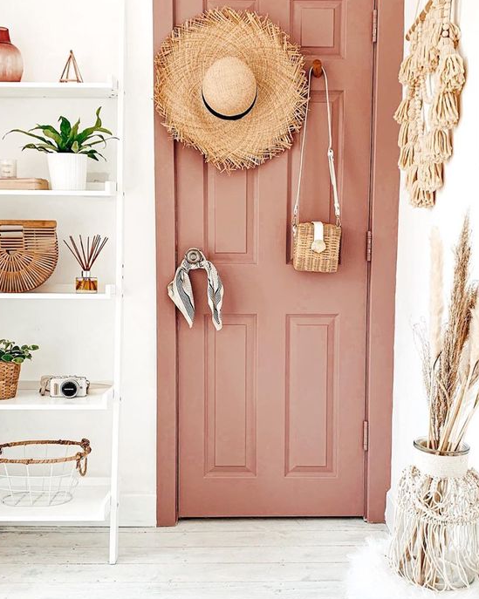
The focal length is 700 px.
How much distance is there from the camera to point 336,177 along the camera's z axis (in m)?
2.76

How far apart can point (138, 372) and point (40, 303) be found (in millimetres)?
469

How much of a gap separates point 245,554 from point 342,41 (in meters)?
1.97

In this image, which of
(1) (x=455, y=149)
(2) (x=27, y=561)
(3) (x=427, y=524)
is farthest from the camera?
(2) (x=27, y=561)

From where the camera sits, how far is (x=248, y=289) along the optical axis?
2.78m

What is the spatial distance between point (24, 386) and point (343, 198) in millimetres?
1441

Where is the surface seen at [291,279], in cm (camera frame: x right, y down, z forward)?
(21, -8, 278)

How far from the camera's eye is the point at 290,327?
280cm

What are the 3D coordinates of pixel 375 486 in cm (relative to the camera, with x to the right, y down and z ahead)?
(55, 76, 281)

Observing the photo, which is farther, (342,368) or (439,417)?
(342,368)

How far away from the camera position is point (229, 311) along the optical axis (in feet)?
9.14

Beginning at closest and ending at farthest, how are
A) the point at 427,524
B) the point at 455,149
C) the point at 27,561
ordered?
the point at 427,524, the point at 455,149, the point at 27,561

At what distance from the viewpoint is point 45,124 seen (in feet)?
8.90

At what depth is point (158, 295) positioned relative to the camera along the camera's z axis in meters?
2.75

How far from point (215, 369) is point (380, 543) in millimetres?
1284

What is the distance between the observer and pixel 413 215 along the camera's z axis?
2551mm

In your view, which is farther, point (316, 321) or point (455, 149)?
point (316, 321)

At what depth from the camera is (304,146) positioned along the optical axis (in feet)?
8.96

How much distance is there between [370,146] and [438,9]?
0.70 meters

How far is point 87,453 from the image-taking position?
8.63ft

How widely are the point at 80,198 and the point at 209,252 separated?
0.54 meters

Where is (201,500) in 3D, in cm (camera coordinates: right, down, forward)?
(-16, 82, 284)

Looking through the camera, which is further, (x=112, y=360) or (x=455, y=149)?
(x=112, y=360)
